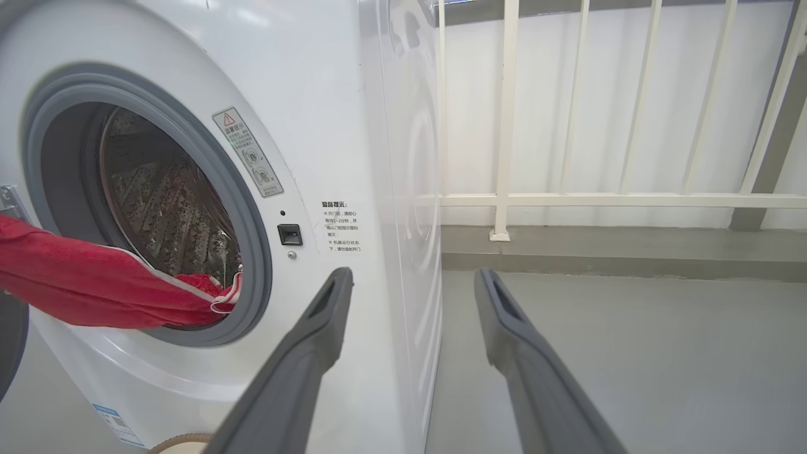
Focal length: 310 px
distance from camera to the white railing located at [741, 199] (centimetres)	100.8
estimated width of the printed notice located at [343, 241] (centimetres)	3.4
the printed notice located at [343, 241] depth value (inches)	10.9
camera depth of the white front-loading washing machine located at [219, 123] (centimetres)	27.5
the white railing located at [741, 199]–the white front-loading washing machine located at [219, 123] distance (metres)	1.523
